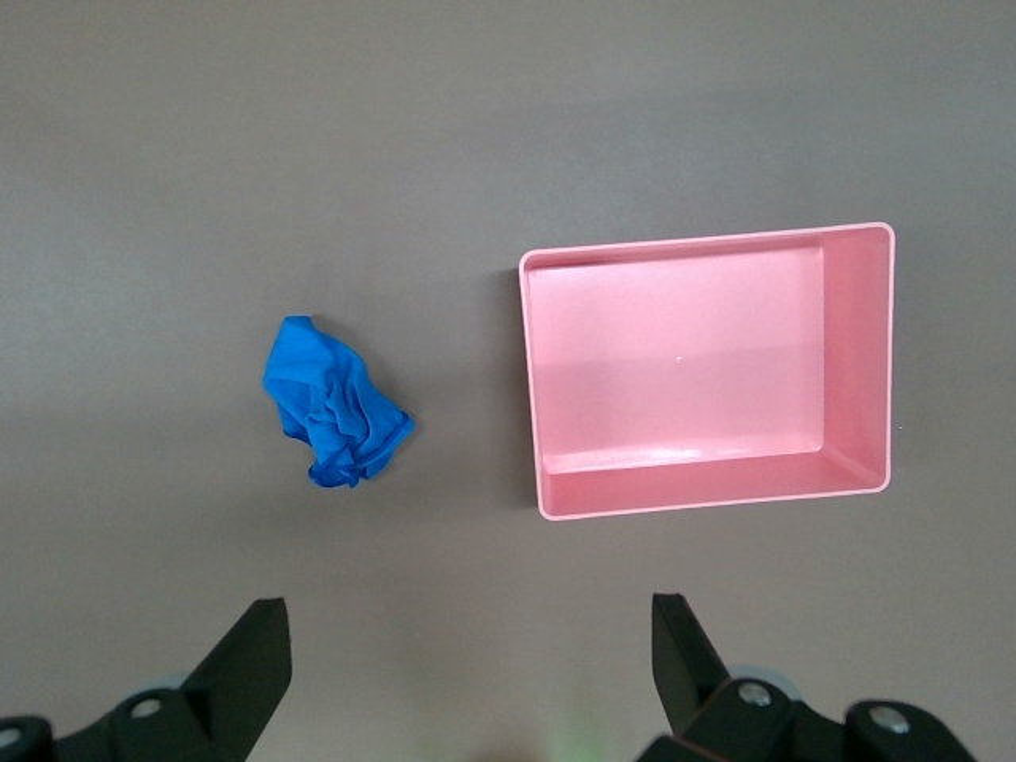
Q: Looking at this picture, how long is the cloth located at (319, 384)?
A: around 6.3in
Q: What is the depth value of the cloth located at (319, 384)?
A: around 23.0in
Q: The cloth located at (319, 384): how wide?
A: around 4.2in
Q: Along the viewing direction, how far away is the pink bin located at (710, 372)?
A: around 24.7in
